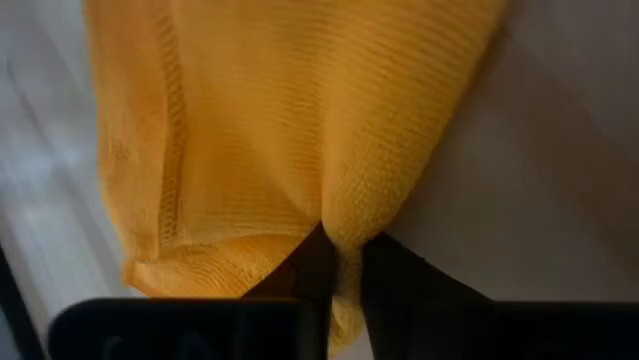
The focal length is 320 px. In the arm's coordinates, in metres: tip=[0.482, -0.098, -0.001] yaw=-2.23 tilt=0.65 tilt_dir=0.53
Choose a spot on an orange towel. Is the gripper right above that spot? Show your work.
Orange towel: at (348, 216)
Where the gripper would land: (351, 239)
Error right in the image ~ 0.006 m
Error up in the image ~ 0.011 m
Image right, in the arm's axes = (cos(yaw), sin(yaw)) = (cos(-2.23), sin(-2.23)) = (-0.612, -0.790)
Image up, in the arm's axes = (-sin(yaw), cos(yaw)) = (0.790, -0.612)
Move = error right * image right + error up * image up = 0.006 * (-0.612, -0.790) + 0.011 * (0.790, -0.612) = (0.005, -0.011) m
Target = tip + move = (0.482, -0.098) + (0.005, -0.011) = (0.487, -0.109) m
Distance to move = sqrt(0.005**2 + (-0.011)**2) = 0.012 m
Lined up (within 0.02 m)? 0.012 < 0.02, so yes
